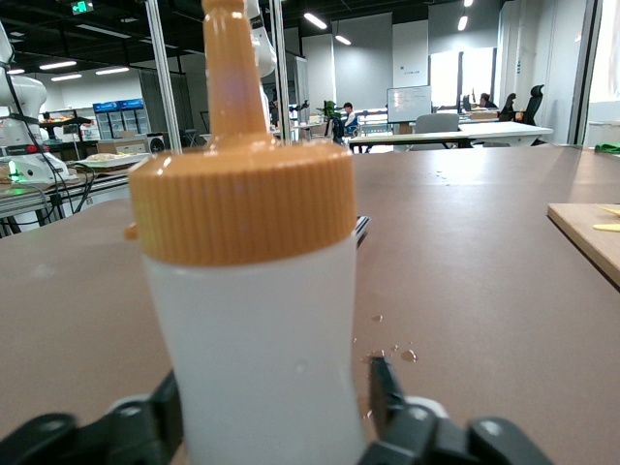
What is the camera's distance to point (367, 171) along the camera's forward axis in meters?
1.13

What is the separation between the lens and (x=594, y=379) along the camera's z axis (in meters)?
0.23

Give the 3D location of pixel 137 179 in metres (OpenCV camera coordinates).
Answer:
(-0.041, -0.013, 0.087)

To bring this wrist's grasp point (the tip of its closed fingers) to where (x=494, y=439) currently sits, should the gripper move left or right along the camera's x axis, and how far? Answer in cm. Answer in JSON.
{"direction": "right", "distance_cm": 5.8}

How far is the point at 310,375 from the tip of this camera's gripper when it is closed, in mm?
70

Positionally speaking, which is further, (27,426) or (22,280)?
(22,280)

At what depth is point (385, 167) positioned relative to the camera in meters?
1.20

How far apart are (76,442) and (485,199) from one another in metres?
0.73

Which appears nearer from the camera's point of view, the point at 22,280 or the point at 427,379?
the point at 427,379

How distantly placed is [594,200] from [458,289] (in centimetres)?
46.3

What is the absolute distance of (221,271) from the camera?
0.280 ft

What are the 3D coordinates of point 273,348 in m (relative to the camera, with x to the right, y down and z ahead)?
(-0.010, 0.028, 0.093)

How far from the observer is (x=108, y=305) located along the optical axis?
373 mm

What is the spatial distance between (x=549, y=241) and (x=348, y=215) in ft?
1.55

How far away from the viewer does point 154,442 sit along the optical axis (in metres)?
0.09

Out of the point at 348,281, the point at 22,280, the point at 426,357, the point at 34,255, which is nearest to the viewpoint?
the point at 348,281

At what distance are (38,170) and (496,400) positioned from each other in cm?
168.1

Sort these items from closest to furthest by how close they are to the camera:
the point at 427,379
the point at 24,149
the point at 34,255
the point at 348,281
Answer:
the point at 348,281 → the point at 427,379 → the point at 34,255 → the point at 24,149

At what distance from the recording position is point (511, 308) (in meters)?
0.32

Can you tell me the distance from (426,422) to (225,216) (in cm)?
8.0

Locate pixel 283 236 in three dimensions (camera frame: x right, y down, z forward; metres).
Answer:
(-0.007, 0.001, 0.084)

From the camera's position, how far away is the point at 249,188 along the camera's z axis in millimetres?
81

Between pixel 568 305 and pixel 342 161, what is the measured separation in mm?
320

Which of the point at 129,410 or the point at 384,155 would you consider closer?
the point at 129,410

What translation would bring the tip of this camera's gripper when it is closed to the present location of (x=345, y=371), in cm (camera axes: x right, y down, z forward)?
(2.1, -1.9, -5.3)

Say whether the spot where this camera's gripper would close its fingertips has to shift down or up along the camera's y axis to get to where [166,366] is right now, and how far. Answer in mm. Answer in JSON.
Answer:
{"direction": "down", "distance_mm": 37}

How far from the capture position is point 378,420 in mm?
131
